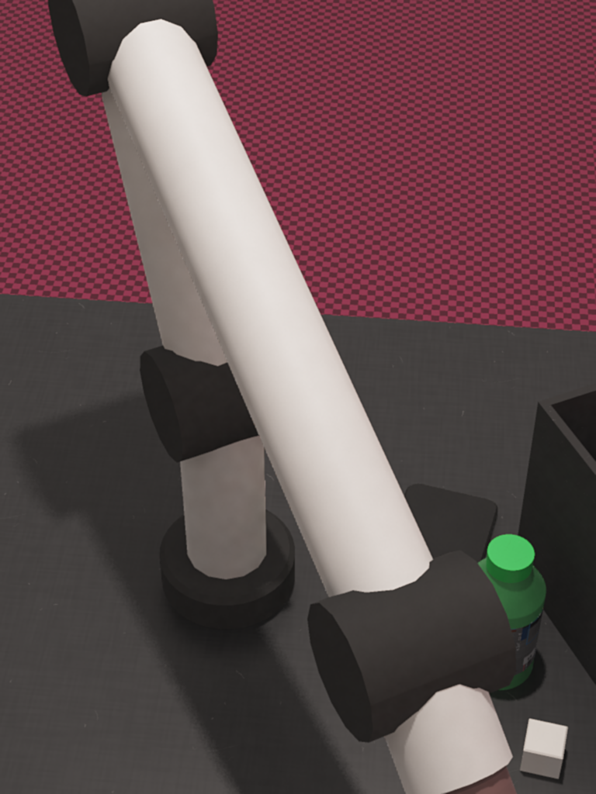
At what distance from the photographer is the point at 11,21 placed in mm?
3303

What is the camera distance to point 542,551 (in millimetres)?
1072

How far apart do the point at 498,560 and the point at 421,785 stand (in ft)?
0.841

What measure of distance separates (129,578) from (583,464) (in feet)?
1.149

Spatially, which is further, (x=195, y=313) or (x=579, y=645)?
(x=579, y=645)

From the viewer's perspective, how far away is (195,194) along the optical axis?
33.14 inches

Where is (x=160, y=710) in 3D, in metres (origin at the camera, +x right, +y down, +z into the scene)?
(-0.094, 0.213, 1.038)

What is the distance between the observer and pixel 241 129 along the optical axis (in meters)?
3.007

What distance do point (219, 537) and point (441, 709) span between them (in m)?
0.328

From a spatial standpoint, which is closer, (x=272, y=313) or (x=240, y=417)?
(x=272, y=313)

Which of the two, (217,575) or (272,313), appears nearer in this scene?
(272,313)

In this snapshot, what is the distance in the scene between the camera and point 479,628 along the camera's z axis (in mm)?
749

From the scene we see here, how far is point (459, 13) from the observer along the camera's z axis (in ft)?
10.906

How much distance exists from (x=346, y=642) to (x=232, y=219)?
243mm

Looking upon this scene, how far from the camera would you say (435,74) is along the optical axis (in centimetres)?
315.1

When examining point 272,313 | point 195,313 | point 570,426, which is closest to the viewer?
point 272,313

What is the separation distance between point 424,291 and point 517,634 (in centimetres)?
168.2

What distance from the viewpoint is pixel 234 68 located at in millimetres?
3167

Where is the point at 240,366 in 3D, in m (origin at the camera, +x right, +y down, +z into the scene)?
(-0.031, -0.016, 0.818)

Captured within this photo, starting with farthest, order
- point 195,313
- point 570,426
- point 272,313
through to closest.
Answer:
point 570,426
point 195,313
point 272,313

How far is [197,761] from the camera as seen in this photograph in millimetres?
1010

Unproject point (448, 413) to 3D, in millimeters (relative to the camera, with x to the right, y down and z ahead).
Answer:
(122, 14, 1243)

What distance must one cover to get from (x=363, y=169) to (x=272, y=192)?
0.189 meters
